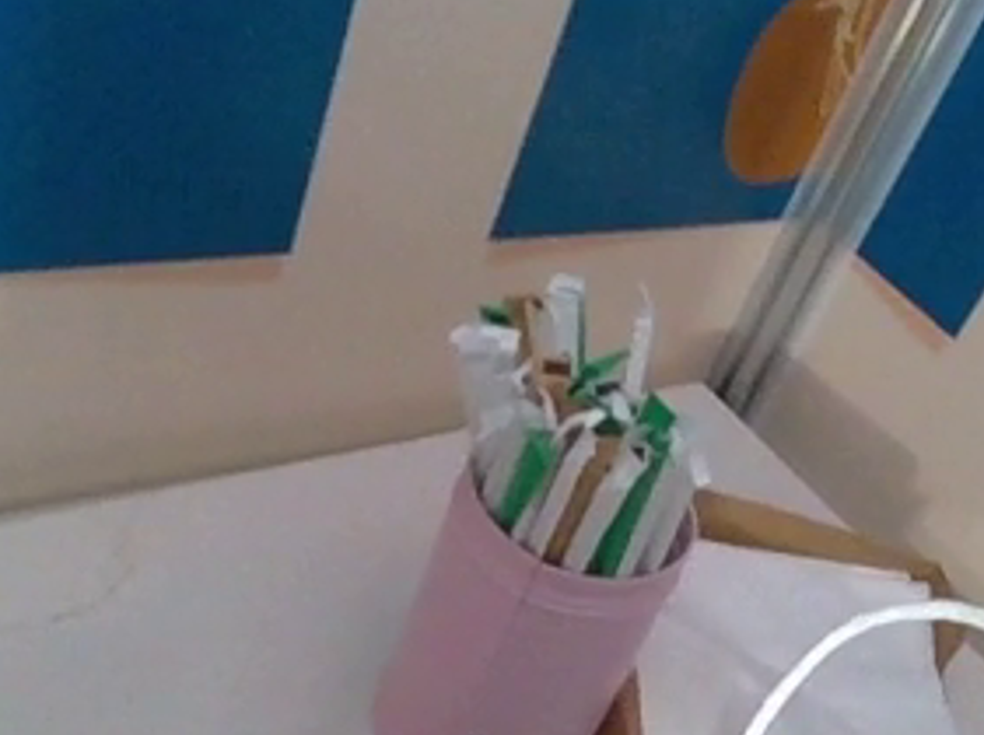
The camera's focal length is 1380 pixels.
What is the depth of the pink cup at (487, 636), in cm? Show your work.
Real span ≈ 9.6 cm
Opposite edges: (415, 608), (621, 688)
Span in pixels = √((621 − 415)² + (688 − 608)²) = 221 px
Distance = focal length × real span / span in pixels = 1380 × 9.6 / 221 = 59.9 cm
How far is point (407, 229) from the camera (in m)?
0.726
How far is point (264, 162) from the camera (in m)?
0.639
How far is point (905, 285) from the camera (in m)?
0.915
